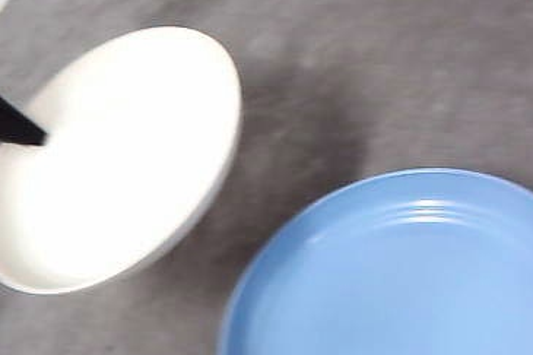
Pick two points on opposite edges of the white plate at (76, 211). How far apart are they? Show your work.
True span ≈ 18.4 cm
Edges: (19, 288), (207, 36)
Span in the image = √((207 − 19)² + (288 − 36)²) = 314 px
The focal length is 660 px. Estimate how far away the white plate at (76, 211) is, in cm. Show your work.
Distance = focal length × true span ÷ span in the image = 660 × 18.4 ÷ 314 = 38.7 cm
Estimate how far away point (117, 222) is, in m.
0.400
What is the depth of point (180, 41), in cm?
40.5
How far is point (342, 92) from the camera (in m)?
0.479
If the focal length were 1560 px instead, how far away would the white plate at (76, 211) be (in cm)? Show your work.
Distance = focal length × true span ÷ span in the image = 1560 × 18.4 ÷ 314 = 91.4 cm
